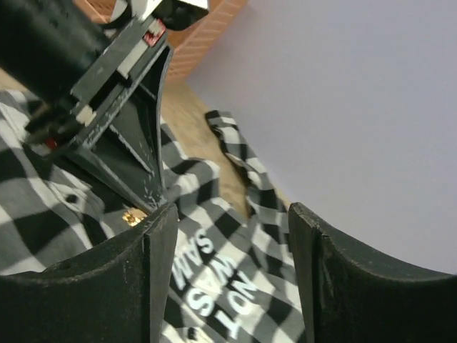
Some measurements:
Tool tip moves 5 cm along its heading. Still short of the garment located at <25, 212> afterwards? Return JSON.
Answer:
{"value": true}
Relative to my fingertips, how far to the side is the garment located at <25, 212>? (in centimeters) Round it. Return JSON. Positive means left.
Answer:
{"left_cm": 21}
